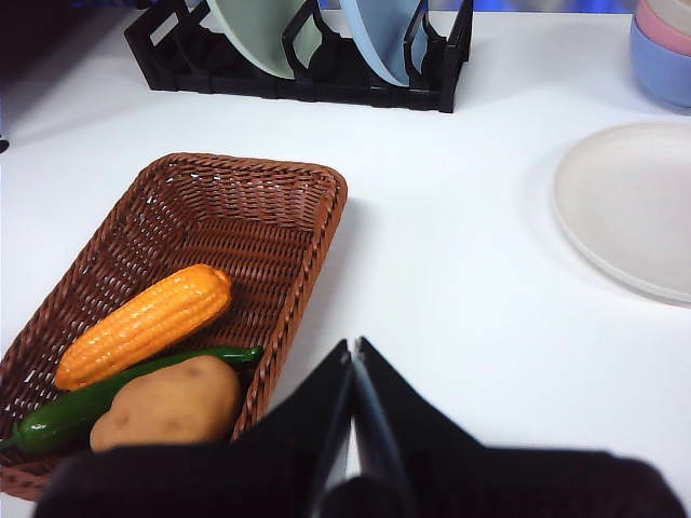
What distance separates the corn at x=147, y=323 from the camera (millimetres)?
343 mm
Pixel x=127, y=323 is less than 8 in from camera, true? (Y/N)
N
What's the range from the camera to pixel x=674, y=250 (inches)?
15.5 in
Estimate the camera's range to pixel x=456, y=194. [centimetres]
47.1 cm
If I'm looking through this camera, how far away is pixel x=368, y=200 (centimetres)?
48.1 cm
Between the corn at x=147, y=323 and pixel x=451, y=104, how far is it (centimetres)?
39.1 cm
